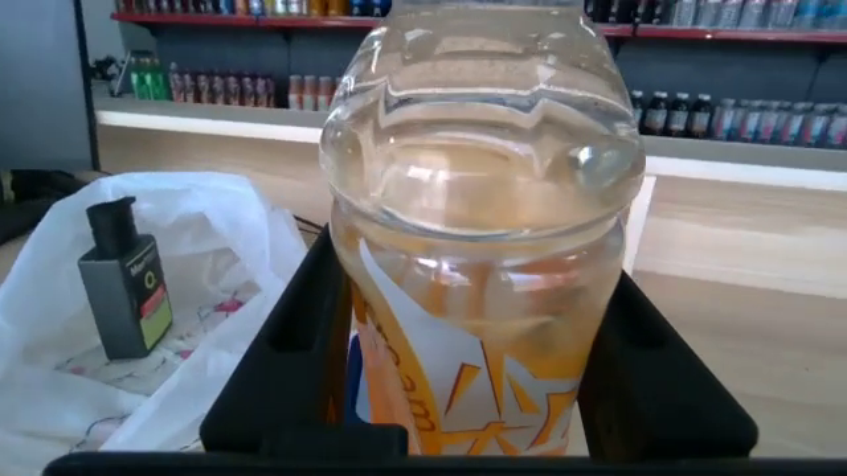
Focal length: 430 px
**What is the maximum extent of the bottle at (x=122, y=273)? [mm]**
137

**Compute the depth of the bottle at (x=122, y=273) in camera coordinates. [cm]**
34.5

